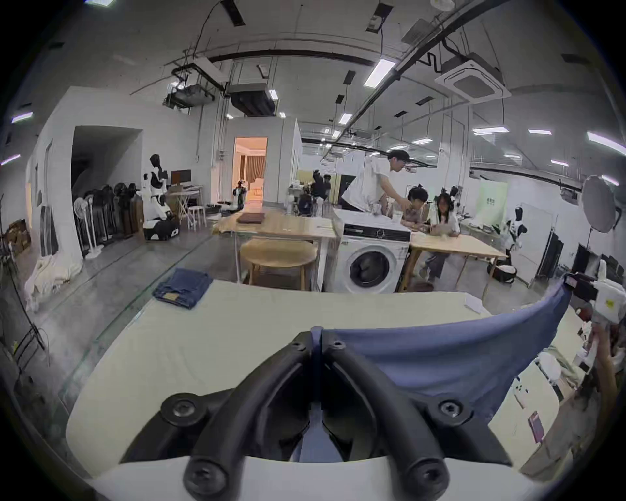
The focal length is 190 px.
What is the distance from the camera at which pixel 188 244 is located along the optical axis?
2675mm

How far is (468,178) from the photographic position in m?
4.733

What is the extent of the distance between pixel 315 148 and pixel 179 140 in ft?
18.531

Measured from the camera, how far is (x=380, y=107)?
6.594 metres

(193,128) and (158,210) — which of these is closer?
(158,210)

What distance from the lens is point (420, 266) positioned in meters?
2.411

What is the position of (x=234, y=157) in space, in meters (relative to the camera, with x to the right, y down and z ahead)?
(-2.570, -3.078, 5.238)

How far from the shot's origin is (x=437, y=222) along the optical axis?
2.034 m

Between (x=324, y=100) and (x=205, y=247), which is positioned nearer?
(x=205, y=247)

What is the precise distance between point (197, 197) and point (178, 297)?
5.071 meters

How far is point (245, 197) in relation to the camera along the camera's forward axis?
3.368 metres

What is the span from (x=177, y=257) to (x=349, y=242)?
7.747 feet

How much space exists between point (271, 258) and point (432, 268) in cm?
210.3

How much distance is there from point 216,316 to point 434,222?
2.488 meters

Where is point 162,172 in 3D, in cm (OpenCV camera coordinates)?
(-264.3, -138.5, 237.1)

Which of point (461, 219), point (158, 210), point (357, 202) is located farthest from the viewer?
point (461, 219)

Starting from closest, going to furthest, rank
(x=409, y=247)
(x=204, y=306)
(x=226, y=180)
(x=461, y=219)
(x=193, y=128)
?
(x=204, y=306) → (x=409, y=247) → (x=461, y=219) → (x=193, y=128) → (x=226, y=180)

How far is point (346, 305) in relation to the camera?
0.884m

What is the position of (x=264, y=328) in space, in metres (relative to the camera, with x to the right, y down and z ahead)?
(-0.191, 0.306, 0.680)

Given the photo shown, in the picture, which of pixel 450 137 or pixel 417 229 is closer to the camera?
pixel 417 229

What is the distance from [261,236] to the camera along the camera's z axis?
1.346 metres

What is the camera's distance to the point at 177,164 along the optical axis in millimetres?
3883

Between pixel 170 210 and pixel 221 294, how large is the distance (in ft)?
9.865
